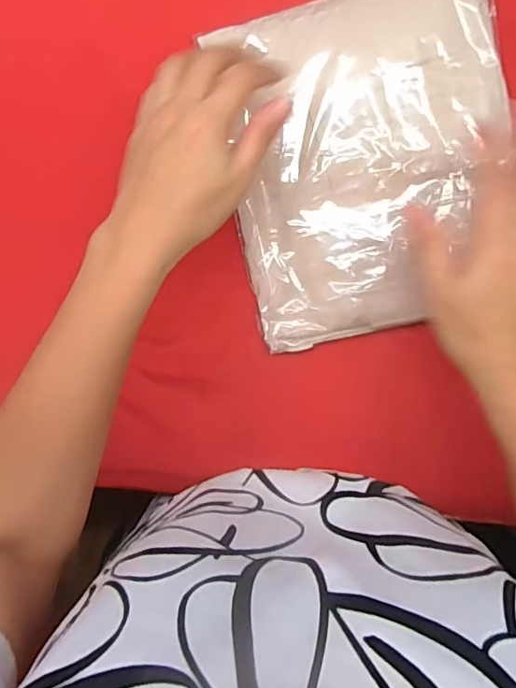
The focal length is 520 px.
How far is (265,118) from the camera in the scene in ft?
0.96

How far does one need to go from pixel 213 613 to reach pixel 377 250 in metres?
0.26

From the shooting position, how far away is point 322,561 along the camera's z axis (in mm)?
265

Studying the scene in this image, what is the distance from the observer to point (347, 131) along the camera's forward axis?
36.8cm

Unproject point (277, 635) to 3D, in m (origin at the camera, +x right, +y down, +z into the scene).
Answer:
(0.007, 0.119, 0.231)

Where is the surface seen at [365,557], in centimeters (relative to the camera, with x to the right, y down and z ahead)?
(5.1, 10.1, 26.9)

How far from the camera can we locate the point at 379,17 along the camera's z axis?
352 mm

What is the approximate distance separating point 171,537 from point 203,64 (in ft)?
0.86

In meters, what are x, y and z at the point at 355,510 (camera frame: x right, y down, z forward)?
(0.053, 0.091, 0.307)

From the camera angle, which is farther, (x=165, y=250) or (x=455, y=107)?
(x=455, y=107)

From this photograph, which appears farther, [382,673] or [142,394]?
[142,394]

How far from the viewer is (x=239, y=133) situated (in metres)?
0.29

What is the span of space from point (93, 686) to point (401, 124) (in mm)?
365

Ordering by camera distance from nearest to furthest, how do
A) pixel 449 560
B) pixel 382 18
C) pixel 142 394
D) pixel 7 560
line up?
pixel 449 560
pixel 7 560
pixel 382 18
pixel 142 394

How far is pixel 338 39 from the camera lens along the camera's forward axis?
1.170 ft

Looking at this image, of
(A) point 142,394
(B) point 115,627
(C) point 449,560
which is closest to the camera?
(B) point 115,627

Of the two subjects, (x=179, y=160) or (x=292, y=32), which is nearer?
(x=179, y=160)

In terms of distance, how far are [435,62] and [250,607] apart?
0.36m

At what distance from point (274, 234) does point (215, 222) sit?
0.10 meters

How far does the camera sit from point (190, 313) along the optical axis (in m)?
0.42

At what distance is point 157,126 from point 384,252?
19.1cm

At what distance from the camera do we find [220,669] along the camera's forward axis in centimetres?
21.6

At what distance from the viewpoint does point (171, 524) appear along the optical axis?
27.7 centimetres
